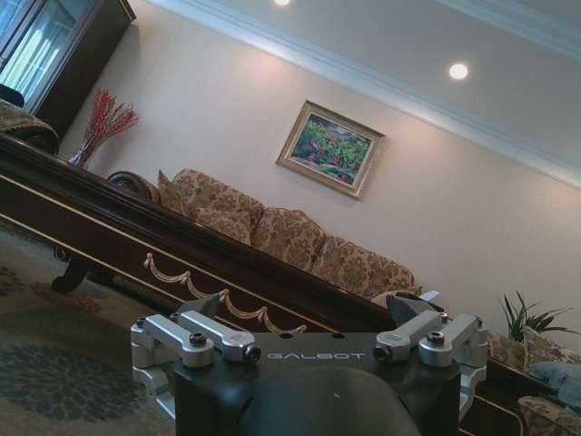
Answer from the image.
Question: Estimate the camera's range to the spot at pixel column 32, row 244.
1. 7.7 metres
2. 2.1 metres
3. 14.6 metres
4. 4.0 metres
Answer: 2

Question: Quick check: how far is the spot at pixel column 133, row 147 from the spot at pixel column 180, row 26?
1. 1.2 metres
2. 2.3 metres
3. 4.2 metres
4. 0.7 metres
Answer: 1

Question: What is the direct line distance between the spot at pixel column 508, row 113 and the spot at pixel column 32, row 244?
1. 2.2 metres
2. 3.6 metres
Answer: 2

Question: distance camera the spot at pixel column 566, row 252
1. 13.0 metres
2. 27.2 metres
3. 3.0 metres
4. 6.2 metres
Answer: 3

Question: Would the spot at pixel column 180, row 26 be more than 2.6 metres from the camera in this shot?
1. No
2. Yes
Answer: 2

